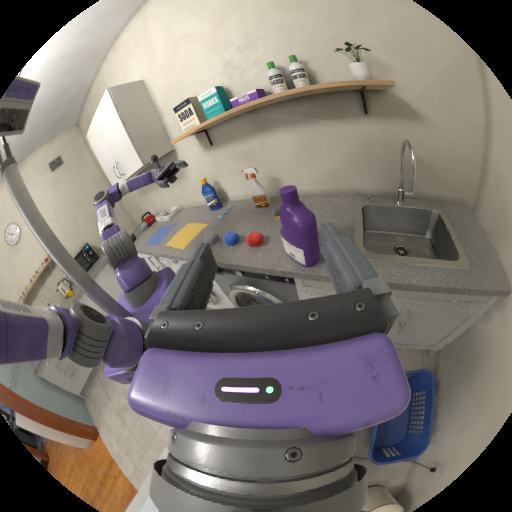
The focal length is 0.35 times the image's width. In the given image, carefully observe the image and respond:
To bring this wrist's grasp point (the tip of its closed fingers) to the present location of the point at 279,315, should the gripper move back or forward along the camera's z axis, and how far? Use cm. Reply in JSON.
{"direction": "back", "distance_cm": 9.1}

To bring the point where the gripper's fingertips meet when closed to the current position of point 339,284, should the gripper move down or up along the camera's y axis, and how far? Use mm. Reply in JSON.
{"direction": "down", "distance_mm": 26}

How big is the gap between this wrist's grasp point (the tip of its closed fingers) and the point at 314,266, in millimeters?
534

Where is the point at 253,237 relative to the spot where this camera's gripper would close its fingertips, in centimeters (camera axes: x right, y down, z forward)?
(-1.9, -7.5, 65.3)

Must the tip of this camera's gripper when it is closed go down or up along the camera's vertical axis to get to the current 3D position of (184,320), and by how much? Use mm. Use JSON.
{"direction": "down", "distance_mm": 35}

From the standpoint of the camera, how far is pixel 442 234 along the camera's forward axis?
54.0cm

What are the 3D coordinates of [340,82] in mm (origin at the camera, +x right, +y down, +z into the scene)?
(309, -634, 388)

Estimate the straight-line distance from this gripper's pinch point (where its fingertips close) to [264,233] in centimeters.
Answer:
75.0

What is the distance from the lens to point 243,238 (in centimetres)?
92.3

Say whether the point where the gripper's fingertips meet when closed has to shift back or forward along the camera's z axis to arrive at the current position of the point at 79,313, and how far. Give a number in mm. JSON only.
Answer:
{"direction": "forward", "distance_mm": 61}

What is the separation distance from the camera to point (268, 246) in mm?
811

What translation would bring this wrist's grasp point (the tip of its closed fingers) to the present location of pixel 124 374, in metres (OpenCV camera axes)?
(-0.378, 0.341, 0.181)

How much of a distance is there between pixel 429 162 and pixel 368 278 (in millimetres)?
1079

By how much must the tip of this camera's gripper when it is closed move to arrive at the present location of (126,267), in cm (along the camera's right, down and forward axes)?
(-43.5, 4.6, 33.6)

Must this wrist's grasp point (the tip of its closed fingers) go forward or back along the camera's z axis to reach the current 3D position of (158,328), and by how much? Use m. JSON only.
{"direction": "back", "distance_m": 0.087}

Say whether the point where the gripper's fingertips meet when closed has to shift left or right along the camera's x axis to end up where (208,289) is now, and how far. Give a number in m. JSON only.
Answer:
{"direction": "left", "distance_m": 0.045}

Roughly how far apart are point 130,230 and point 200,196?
188.7 centimetres

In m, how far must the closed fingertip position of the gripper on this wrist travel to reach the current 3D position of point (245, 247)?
0.71

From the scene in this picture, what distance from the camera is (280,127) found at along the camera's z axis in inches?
31.84

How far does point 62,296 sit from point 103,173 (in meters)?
1.95
